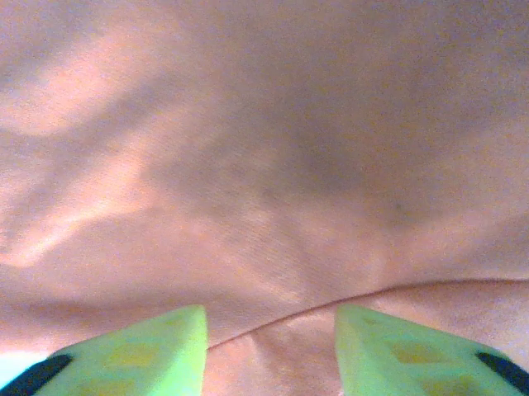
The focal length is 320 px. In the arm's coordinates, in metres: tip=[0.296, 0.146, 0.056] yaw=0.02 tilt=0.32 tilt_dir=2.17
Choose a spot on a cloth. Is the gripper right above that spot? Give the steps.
Cloth: at (267, 162)
Spot straight below the gripper: (289, 262)
Offset right in the image ≈ -0.008 m
Offset up in the image ≈ 0.042 m
Image right, in the arm's axes = (cos(yaw), sin(yaw)) = (cos(0.02), sin(0.02)) = (1.000, 0.020)
Image up, in the arm's axes = (-sin(yaw), cos(yaw)) = (-0.020, 1.000)
Move = offset right · image right + offset up · image up = -0.008 · (1.000, 0.020) + 0.042 · (-0.020, 1.000) = (-0.009, 0.042) m
Goal = tip + move = (0.296, 0.146) + (-0.009, 0.042) = (0.287, 0.188) m
Distance to move = √((-0.009)² + 0.042²) = 0.043 m
Lined up (within 0.02 m)? 0.043 ≥ 0.02, so no
